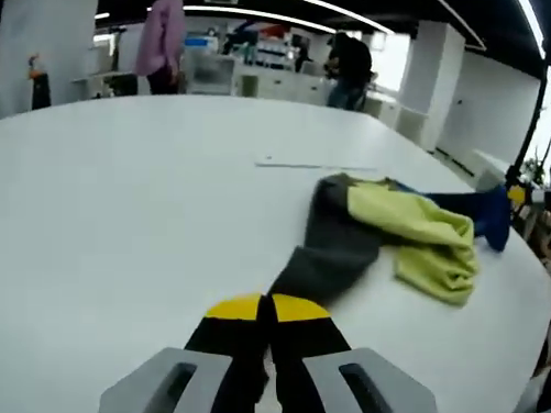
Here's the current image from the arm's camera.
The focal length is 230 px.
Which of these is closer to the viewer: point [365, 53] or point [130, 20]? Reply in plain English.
Point [365, 53] is in front.
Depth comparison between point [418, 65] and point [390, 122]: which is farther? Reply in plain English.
Point [418, 65], it's more distant.
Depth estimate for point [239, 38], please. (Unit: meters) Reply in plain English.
I'd estimate 4.56 metres.
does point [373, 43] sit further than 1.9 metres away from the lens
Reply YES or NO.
YES
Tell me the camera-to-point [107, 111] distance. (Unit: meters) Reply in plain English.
Roughly 0.58 metres from the viewpoint.
